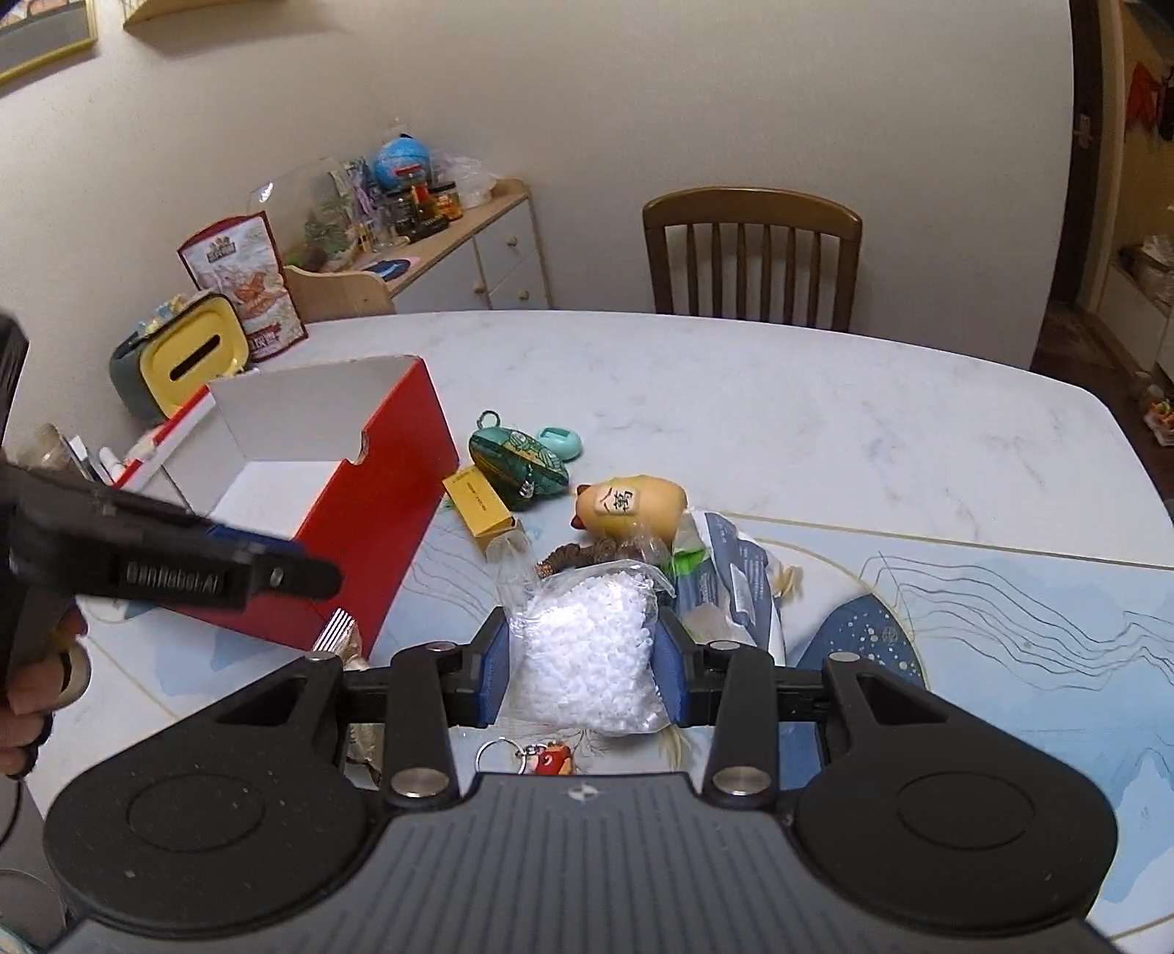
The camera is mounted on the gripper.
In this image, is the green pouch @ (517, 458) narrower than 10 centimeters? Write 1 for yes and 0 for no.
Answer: 1
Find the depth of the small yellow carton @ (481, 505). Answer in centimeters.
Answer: About 38.8 centimeters from the camera.
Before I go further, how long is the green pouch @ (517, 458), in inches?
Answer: Probably 3.0 inches.
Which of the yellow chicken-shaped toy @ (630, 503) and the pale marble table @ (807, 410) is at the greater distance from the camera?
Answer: The more distant is the pale marble table.
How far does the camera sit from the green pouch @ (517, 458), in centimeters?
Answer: It's 39.8 centimeters away.
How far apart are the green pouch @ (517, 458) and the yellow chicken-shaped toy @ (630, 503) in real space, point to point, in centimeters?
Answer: Best guess: 9.8 centimeters.
